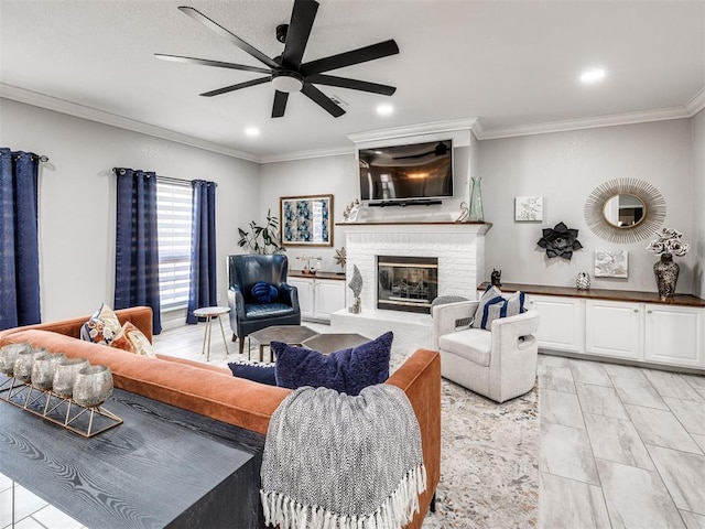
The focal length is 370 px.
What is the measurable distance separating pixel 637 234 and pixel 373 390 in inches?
168

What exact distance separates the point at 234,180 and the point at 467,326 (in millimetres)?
4298

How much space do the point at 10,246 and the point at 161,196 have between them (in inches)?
69.0

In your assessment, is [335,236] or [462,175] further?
[335,236]

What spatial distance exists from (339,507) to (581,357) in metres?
3.86

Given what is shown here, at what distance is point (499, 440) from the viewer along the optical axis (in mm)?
2383

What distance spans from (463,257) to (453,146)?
1.32m

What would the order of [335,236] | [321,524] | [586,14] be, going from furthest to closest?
[335,236], [586,14], [321,524]

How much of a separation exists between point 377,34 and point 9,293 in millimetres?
3823

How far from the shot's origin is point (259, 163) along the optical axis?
640 centimetres

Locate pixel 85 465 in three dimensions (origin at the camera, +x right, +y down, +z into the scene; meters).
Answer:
(-0.69, 0.52, 0.95)

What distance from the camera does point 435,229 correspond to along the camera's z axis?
4.50m

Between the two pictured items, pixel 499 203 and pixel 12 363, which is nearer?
pixel 12 363

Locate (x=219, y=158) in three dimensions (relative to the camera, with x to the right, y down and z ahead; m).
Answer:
(-2.04, -1.63, 5.66)

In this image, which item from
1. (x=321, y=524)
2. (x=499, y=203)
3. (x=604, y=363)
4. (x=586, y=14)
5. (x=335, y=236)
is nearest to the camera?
(x=321, y=524)

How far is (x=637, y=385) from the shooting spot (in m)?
3.28

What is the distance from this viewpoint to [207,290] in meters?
5.31

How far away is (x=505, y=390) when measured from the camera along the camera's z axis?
113 inches

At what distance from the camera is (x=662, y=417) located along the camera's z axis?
2703mm

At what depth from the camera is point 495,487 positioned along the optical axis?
195 centimetres

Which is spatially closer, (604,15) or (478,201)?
(604,15)

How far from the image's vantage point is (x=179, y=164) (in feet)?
16.5

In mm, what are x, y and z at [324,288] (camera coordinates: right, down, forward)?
(-417, 352, 5484)
